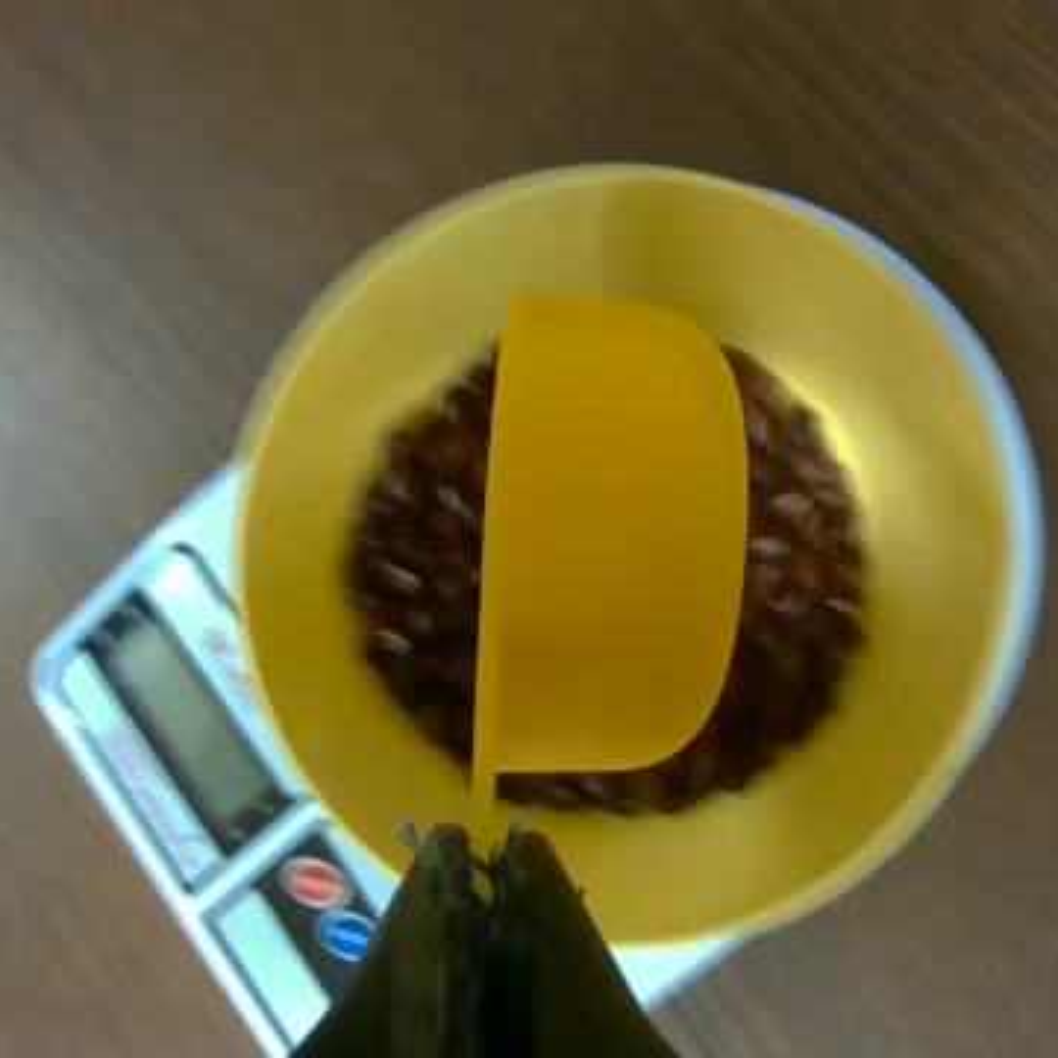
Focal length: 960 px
As the crow flies, the small pale yellow bowl at [689, 239] to the scale at [277, 894] is 17.0cm.
The true width of the scoop is 2.9cm.
In camera coordinates, the small pale yellow bowl has a depth of 15.7cm.
Depth comparison of the scoop and the scale: the farther is the scale.
